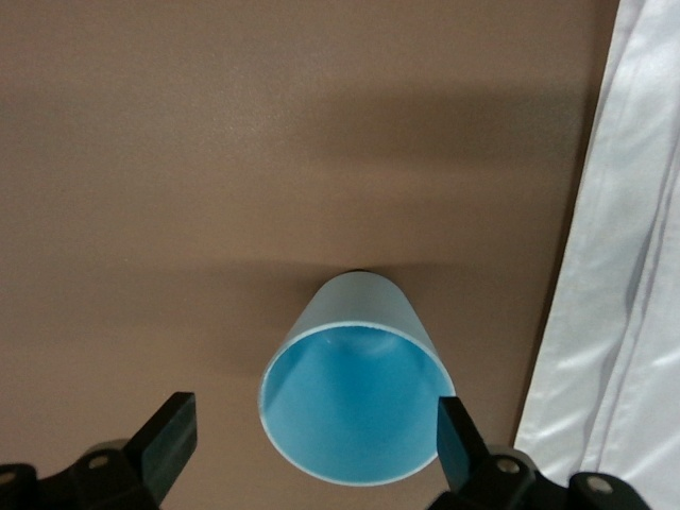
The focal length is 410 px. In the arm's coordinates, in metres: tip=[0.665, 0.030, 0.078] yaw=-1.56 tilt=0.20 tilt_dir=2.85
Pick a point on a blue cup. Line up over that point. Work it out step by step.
Blue cup: at (355, 381)
Where the gripper would land: (333, 330)
Gap right in the image ≈ 0.014 m
Gap up in the image ≈ -0.019 m
Image right, in the arm's axes = (cos(yaw), sin(yaw)) = (cos(-1.56), sin(-1.56)) = (0.011, -1.000)
Image up, in the arm's axes = (-sin(yaw), cos(yaw)) = (1.000, 0.011)
Move = gap right × image right + gap up × image up = 0.014 × (0.011, -1.000) + (-0.019) × (1.000, 0.011) = (-0.019, -0.014) m
Target = tip + move = (0.665, 0.030) + (-0.019, -0.014) = (0.646, 0.016) m
Distance to move = √((-0.019)² + (-0.014)²) = 0.024 m
Lined up already (within 0.02 m)? 0.024 ≥ 0.02, so no
